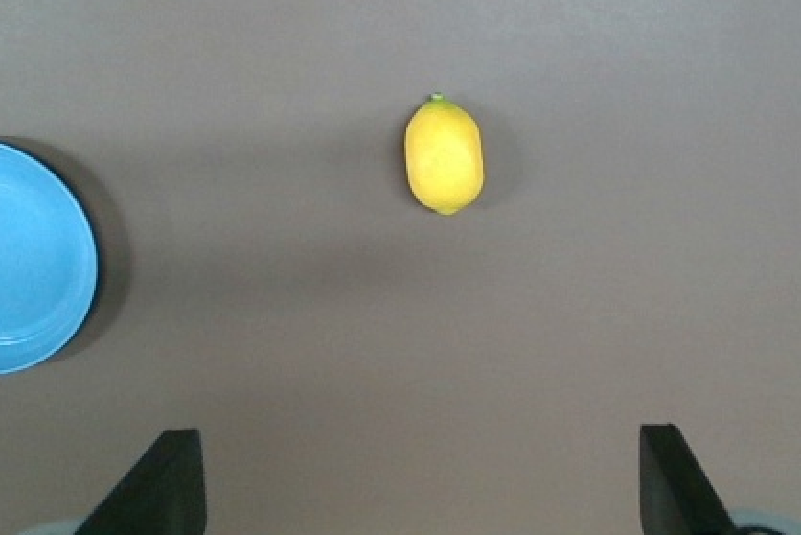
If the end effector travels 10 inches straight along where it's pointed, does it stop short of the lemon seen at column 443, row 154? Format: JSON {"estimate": true}
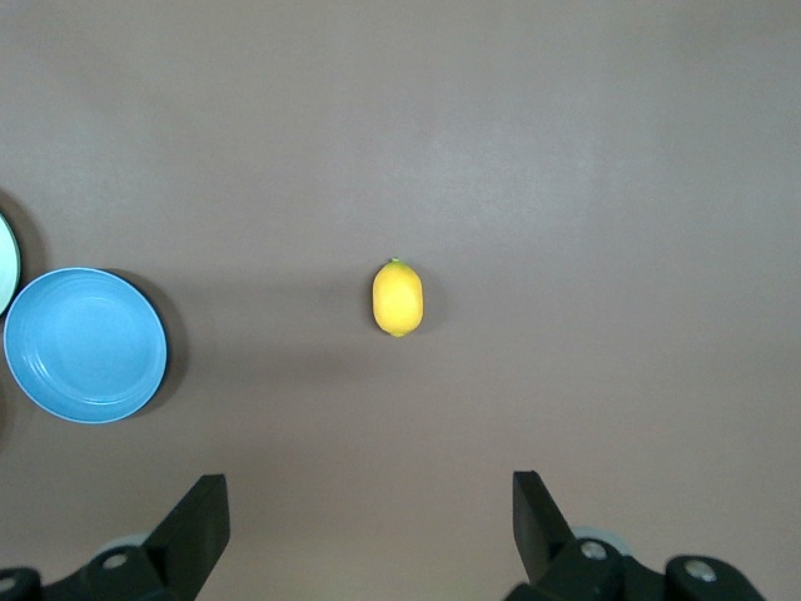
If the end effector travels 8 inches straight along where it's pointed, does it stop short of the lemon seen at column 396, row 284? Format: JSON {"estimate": true}
